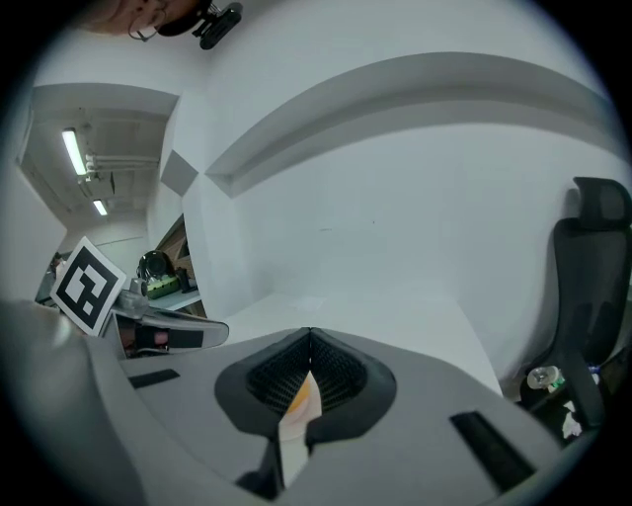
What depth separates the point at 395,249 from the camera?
43.5 centimetres

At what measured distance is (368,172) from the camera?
0.427m

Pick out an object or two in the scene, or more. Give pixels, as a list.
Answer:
- chair (591, 295)

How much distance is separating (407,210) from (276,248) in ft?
1.791

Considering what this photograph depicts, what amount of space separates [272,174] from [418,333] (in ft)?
2.555

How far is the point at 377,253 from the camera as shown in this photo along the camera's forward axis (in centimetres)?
46.4

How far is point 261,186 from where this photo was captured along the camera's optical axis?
2.147 ft

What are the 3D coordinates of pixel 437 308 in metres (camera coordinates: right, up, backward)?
(0.374, -0.170, -0.366)

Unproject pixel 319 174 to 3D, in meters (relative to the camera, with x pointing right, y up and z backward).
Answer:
(0.014, 0.287, -0.507)

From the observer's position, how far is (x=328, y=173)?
0.490 m

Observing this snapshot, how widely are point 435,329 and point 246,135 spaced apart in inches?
35.17

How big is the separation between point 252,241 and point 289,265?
268 millimetres

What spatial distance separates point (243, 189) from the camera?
28.45 inches

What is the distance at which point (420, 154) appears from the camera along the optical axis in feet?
1.118

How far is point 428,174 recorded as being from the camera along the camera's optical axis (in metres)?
0.344

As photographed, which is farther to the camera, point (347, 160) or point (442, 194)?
point (347, 160)

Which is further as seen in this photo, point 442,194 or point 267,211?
point 267,211

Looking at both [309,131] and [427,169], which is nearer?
[427,169]
